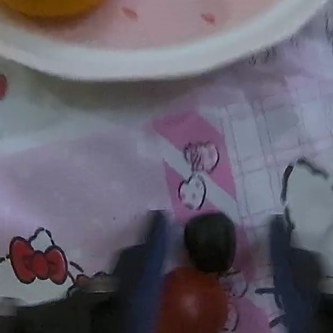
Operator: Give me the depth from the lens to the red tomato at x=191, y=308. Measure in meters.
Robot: 0.104 m
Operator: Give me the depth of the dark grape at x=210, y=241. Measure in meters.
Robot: 0.117 m
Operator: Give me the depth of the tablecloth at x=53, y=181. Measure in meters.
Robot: 0.112 m
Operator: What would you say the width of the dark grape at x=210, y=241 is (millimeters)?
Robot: 20 mm
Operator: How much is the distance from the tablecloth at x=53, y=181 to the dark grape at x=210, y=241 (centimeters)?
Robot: 6.2 cm
